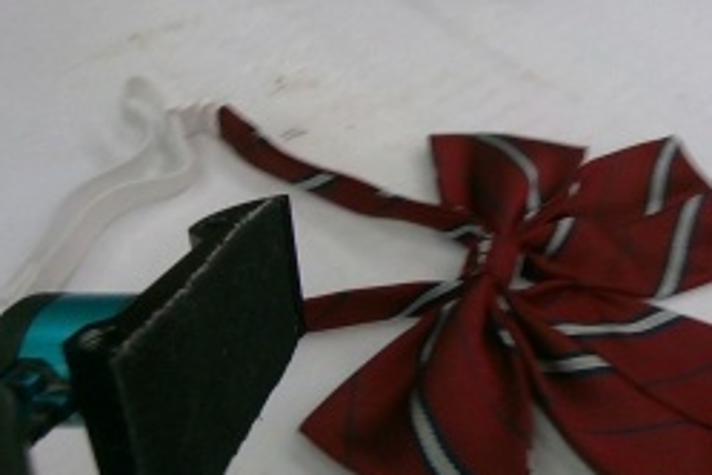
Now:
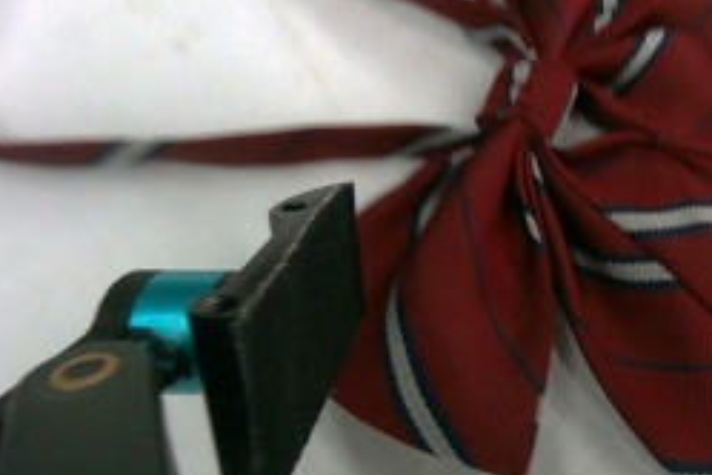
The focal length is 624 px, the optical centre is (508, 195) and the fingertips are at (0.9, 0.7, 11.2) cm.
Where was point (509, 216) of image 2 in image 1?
[488, 336]
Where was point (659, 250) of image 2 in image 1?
[595, 347]
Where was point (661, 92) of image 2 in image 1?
[578, 255]
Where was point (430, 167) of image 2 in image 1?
[425, 320]
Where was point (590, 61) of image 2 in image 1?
[528, 237]
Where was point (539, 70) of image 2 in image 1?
[497, 243]
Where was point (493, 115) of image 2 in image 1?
[469, 274]
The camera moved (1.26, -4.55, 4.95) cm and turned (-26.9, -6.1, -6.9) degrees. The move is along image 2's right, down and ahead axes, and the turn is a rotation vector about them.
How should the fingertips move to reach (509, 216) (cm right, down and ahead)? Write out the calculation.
In image 1: (488, 336)
Lens distortion: small
With the camera's turn undone = (488, 336) rotated by (26.9, 6.1, 6.9) degrees = (557, 39)
Disparity in y = 39 − 216 = -177 px
Pixels from centre = 39 − 195 = -156 px
Depth = (focal length × move down − pixels from centre × move ahead) / disparity = (624 × (-4.55) − (-156) × 4.95) / (-177) = (-2839.2 − (-772.2)) / (-177) = -2067 / (-177) = 11.7 cm
Right of the camera = (x − centre x) × depth / focal length = (509 − 508) × 11.7 / 624 = 0.0 cm
Down from the camera = (y − centre y) × depth / focal length = (216 − 195) × 11.7 / 624 = 0.4 cm
Offset = (right, down, depth) − fingertips = (0.0, 0.4, 11.7) − (0.9, 0.7, 11.2) = (-0.9, -0.3, 0.5) cm
Is that point where the fingertips would close? maybe
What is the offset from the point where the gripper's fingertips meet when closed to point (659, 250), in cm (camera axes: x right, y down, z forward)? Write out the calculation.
In image 1: (595, 347)
Lens distortion: small
With the camera's turn undone = (595, 347) rotated by (26.9, 6.1, 6.9) degrees = (663, 63)
Disparity in y = 63 − 250 = -187 px
Pixels from centre = 63 − 195 = -132 px
Depth = (focal length × move down − pixels from centre × move ahead) / disparity = (624 × (-4.55) − (-132) × 4.95) / (-187) = (-2839.2 − (-653.4)) / (-187) = -2185.8 / (-187) = 11.7 cm
Right of the camera = (x − centre x) × depth / focal length = (659 − 508) × 11.7 / 624 = 2.8 cm
Down from the camera = (y − centre y) × depth / focal length = (250 − 195) × 11.7 / 624 = 1.0 cm
Offset = (right, down, depth) − fingertips = (2.8, 1.0, 11.7) − (0.9, 0.7, 11.2) = (1.9, 0.3, 0.5) cm
Is that point where the fingertips would close? yes
